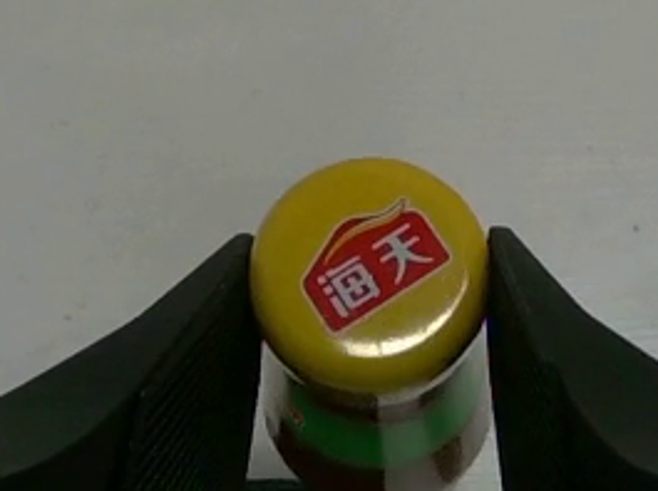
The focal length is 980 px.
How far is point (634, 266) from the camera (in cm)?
37.6
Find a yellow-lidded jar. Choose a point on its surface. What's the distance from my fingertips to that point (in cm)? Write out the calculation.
Where the fingertips would meet: pixel (373, 254), depth ~ 14.9 cm
Yellow-lidded jar: pixel (371, 244), depth ~ 13.1 cm
Ahead = object depth - fingertip depth = 13.1 - 14.9 = -1.8 cm
Right of the fingertips ~ 0.0 cm
Down from the fingertips ~ -0.4 cm
Total distance = sqrt(ahead**2 + right**2 + down**2) = sqrt((-1.8)**2 + 0.0**2 + (-0.4)**2) = 1.8 cm
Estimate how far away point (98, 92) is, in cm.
40.9
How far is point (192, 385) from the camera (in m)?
0.097
